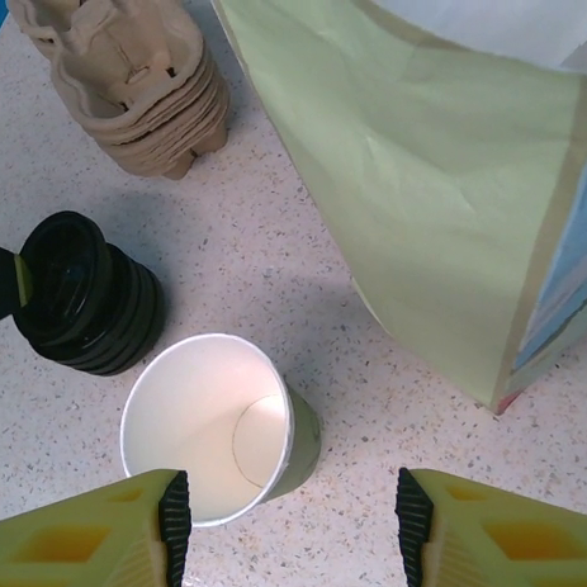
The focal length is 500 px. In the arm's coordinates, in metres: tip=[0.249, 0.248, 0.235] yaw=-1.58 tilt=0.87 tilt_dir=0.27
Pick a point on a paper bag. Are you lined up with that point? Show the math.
Paper bag: pixel (495, 193)
Going straight down, the gripper lands at: (410, 498)
Offset right in the picture ≈ 0.044 m
Offset up in the picture ≈ 0.053 m
Picture right, in the arm's axes = (cos(yaw), sin(yaw)) = (cos(-1.58), sin(-1.58)) = (-0.009, -1.000)
Picture up, in the arm's axes = (-sin(yaw), cos(yaw)) = (1.000, -0.009)
Move = offset right × picture right + offset up × picture up = 0.044 × (-0.009, -1.000) + 0.053 × (1.000, -0.009) = (0.053, -0.044) m
Target = tip + move = (0.249, 0.248) + (0.053, -0.044) = (0.302, 0.204) m
Distance to move = √(0.053² + (-0.044)²) = 0.069 m
Lined up (within 0.02 m)? 0.069 ≥ 0.02, so no
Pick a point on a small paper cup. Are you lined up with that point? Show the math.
Small paper cup: pixel (213, 412)
Going straight down, the gripper lands at: (410, 498)
Offset right in the picture ≈ -0.111 m
Offset up in the picture ≈ 0.051 m
Picture right, in the arm's axes = (cos(yaw), sin(yaw)) = (cos(-1.58), sin(-1.58)) = (-0.009, -1.000)
Picture up, in the arm's axes = (-sin(yaw), cos(yaw)) = (1.000, -0.009)
Move = offset right × picture right + offset up × picture up = -0.111 × (-0.009, -1.000) + 0.051 × (1.000, -0.009) = (0.052, 0.111) m
Target = tip + move = (0.249, 0.248) + (0.052, 0.111) = (0.301, 0.359) m
Distance to move = √(0.052² + 0.111²) = 0.123 m
Lined up (within 0.02 m)? 0.123 ≥ 0.02, so no
